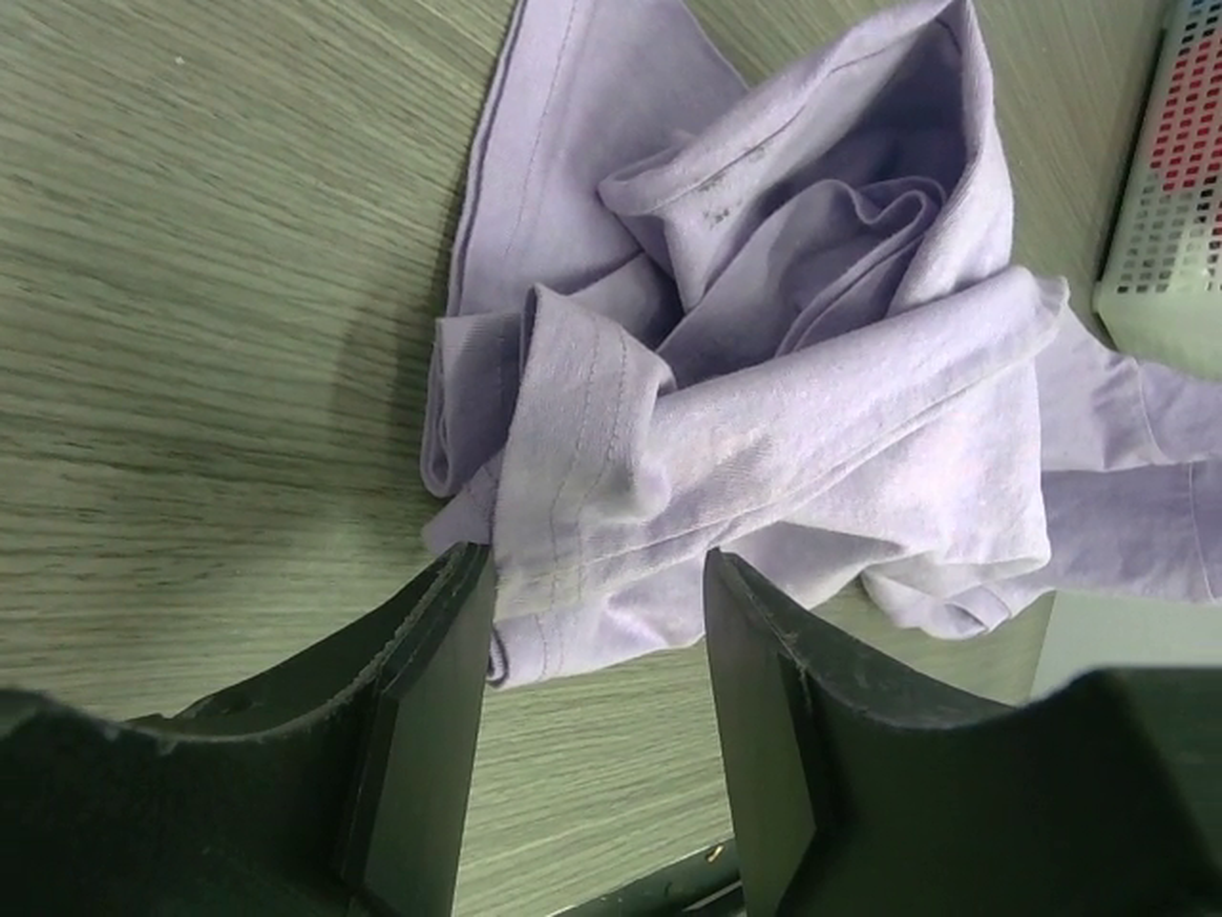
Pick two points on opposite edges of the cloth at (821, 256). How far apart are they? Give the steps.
Physical size ≈ 15.6 cm
Endpoints: (821, 50), (821, 600)
Size in the image = 600 - 50 = 550 px
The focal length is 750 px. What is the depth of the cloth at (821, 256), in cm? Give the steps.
Depth = focal length * physical size / size in the image = 750 * 15.6 / 550 = 21.3 cm
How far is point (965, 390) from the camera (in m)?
0.201
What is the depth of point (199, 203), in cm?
12.9
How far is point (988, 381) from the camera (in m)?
0.203
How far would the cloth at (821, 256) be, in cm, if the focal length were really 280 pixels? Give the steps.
Depth = focal length * physical size / size in the image = 280 * 15.6 / 550 = 7.9 cm
